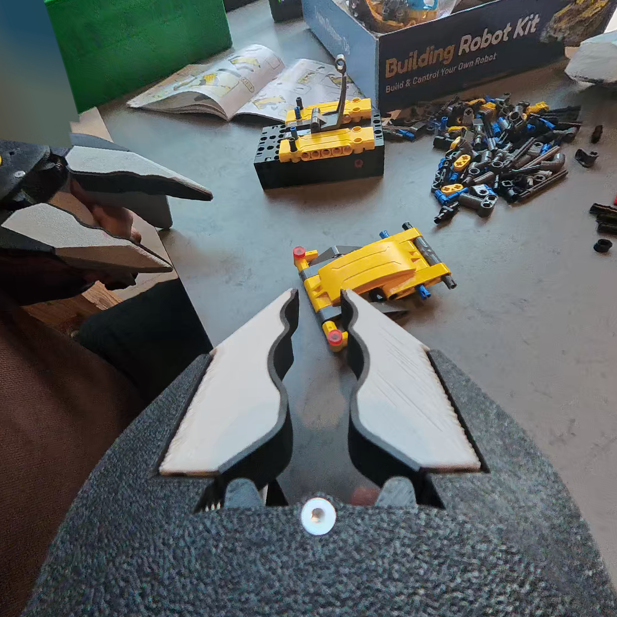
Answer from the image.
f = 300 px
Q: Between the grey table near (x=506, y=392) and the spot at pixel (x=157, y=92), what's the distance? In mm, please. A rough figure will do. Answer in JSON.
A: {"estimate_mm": 522}
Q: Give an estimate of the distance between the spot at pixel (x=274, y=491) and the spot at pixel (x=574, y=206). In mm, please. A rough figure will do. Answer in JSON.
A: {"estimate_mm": 255}
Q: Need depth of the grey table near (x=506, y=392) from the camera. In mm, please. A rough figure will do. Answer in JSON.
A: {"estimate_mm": 140}
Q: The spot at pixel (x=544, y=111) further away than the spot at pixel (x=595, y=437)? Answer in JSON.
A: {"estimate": true}
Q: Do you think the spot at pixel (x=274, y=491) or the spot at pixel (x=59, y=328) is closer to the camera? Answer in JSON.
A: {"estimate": "spot at pixel (x=274, y=491)"}
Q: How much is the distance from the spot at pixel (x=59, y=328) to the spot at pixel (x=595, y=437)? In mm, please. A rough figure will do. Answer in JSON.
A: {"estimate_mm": 1183}
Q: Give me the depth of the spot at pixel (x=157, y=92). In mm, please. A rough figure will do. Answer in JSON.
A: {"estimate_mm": 424}
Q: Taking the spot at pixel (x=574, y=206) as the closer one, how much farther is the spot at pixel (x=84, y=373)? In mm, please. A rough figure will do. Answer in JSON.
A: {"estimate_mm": 46}
